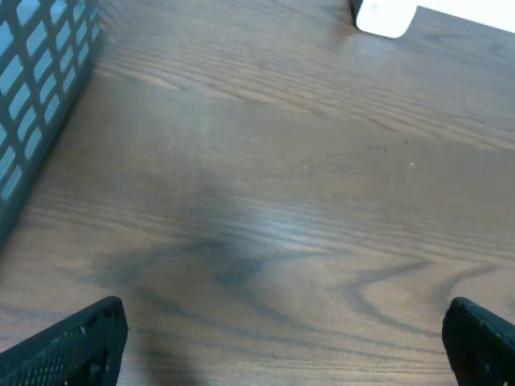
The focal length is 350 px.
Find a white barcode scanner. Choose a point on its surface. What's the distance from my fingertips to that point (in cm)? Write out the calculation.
Where the fingertips would meet: at (278, 316), depth ~ 9.5 cm
White barcode scanner: at (383, 16), depth ~ 53.2 cm
Ahead = object depth - fingertip depth = 53.2 - 9.5 = 43.7 cm
Right of the fingertips ~ 15.6 cm
Down from the fingertips ~ -30.6 cm
Straight-line distance = sqrt(ahead**2 + right**2 + down**2) = sqrt(43.7**2 + 15.6**2 + (-30.6)**2) = 55.6 cm
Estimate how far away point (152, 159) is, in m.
0.339
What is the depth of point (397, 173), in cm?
41.9
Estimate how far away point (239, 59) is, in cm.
44.6
